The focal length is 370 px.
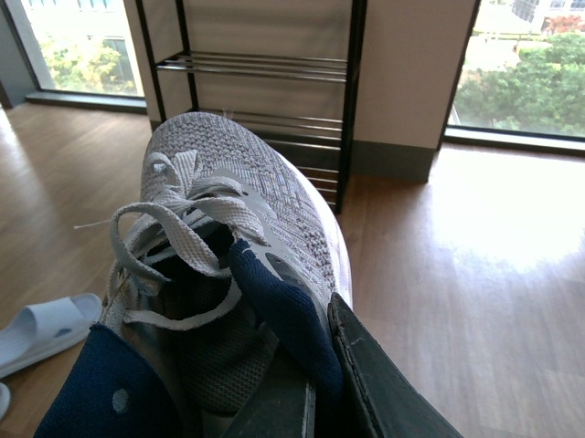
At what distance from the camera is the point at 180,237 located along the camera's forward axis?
0.346ft

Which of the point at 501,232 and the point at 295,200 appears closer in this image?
the point at 295,200

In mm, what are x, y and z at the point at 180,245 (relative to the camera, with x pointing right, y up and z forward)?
(-33, -6, 106)

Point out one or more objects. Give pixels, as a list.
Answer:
- black rack [257, 69]

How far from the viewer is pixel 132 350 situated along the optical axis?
0.103m

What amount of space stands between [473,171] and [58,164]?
4.551ft

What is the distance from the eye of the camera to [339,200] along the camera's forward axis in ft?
3.298

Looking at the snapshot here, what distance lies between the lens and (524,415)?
0.566 m

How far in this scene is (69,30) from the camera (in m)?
1.653

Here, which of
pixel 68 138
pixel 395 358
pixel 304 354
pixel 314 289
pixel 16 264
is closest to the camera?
pixel 304 354

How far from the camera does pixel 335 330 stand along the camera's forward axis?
8.0 centimetres

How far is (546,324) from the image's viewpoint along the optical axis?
0.703 m

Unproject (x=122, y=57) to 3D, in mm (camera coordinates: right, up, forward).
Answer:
(-787, 769, 1665)

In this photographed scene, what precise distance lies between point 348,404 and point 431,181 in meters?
1.187

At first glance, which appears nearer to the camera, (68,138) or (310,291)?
(310,291)

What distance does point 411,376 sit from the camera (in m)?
0.613

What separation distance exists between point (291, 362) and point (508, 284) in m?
0.861

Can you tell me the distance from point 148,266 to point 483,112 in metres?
1.591
